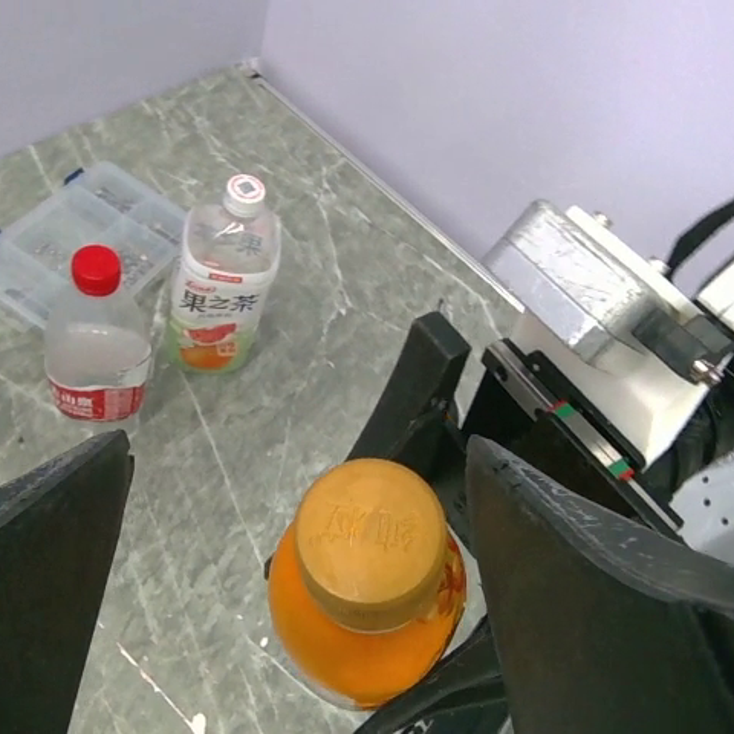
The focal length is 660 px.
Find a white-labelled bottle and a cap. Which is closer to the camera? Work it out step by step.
White-labelled bottle: pixel (98, 335), depth ~ 47.6 cm
Cap: pixel (367, 520), depth ~ 16.8 cm
Depths: 16.8 < 47.6
Closer to the camera: cap
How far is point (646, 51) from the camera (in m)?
0.64
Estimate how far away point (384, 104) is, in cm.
87.4
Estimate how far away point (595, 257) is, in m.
0.16
